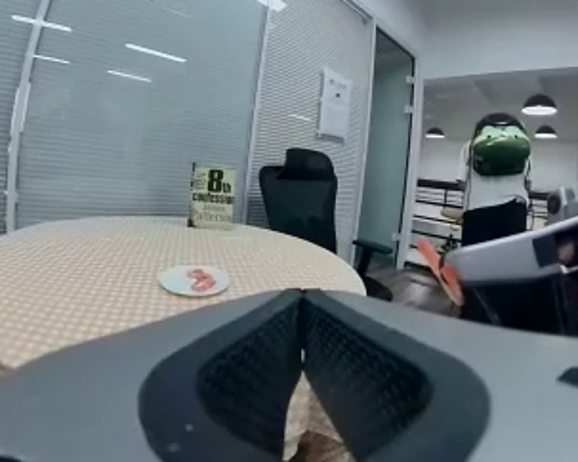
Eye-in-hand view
Input: Less than 30 centimetres between the lens and the plate at 191,281?
(A) Yes
(B) No
Output: (B) No
Input: Taking 100 centimetres as the threshold, is point 157,308 beyond it from the camera?
(A) Yes
(B) No
Output: (B) No
Input: When you look at this picture and think about how far things are from the camera, which would you say is nearer, point 239,228 or point 351,161?
(A) point 239,228
(B) point 351,161
Output: (A) point 239,228
Input: Hey, which is nearer the camera, point 241,149 or point 407,37?
(A) point 407,37
(B) point 241,149
Output: (B) point 241,149
Input: Is point 168,79 at less than 200 centimetres from the camera?
(A) No
(B) Yes
Output: (B) Yes
Input: Depth reading at point 105,69?
(A) 43.0 centimetres
(B) 429.4 centimetres
(C) 199.5 centimetres
(D) 92.7 centimetres
Output: (D) 92.7 centimetres
